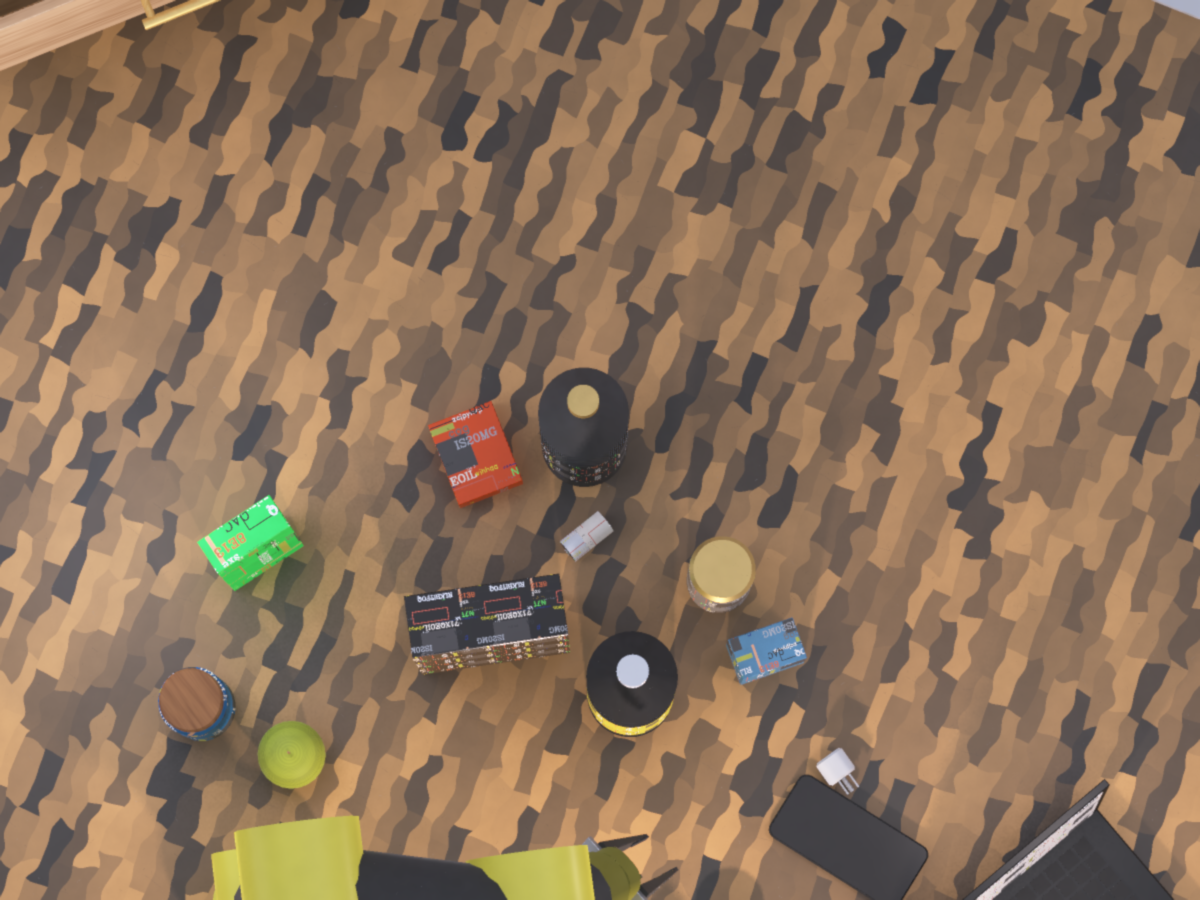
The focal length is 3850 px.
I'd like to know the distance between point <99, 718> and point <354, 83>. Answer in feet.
2.3 ft
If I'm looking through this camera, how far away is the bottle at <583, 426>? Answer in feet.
12.0 ft
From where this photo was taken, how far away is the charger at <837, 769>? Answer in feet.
12.7 ft
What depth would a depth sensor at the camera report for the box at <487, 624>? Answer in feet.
12.2 ft
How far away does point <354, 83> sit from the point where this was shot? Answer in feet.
13.1 ft
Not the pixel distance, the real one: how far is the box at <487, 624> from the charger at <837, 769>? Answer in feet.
1.4 ft
